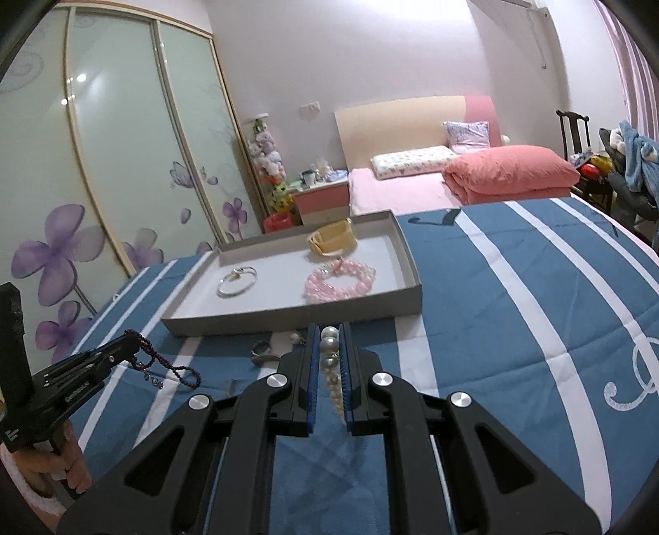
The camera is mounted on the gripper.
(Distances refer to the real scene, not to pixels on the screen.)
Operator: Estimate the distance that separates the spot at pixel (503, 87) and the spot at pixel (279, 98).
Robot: 2.13 metres.
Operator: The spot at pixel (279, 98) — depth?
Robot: 1.87 metres.
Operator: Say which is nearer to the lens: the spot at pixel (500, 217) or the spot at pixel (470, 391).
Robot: The spot at pixel (470, 391).
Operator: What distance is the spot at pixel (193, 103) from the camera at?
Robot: 1.37 metres.
